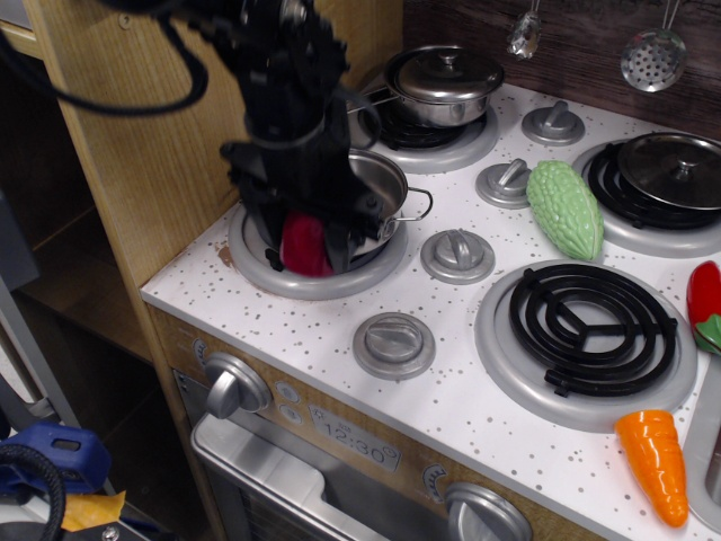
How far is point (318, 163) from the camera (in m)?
0.358
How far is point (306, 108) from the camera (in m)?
0.325
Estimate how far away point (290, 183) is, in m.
0.363
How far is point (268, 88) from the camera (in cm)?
30.7
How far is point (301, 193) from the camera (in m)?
0.365
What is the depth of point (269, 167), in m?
0.360
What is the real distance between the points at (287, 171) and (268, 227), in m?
0.069
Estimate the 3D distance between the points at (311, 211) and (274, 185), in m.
0.028
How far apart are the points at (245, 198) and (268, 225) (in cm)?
2.7
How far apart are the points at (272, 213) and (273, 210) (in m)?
0.002
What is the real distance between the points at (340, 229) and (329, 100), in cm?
7.3
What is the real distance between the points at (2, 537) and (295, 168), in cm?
20.4
